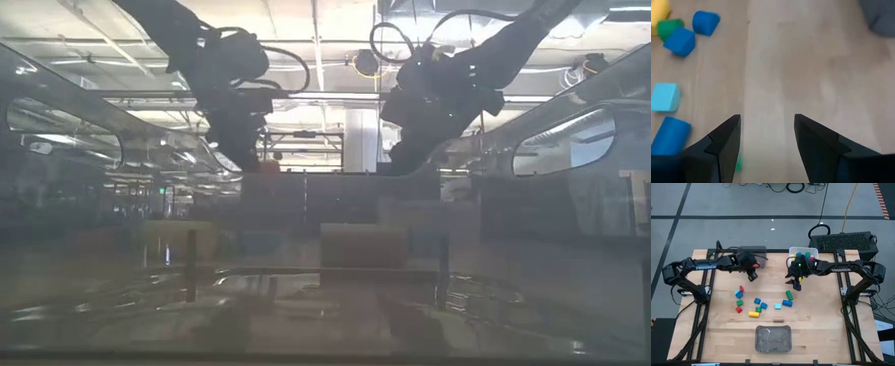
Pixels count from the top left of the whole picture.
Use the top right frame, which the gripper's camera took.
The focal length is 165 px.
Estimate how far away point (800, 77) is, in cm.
20.9
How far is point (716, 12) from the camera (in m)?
0.276
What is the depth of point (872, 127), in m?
0.175
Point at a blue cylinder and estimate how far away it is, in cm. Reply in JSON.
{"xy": [669, 136], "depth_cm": 16.6}
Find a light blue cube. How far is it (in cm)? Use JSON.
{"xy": [663, 98], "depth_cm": 19.7}
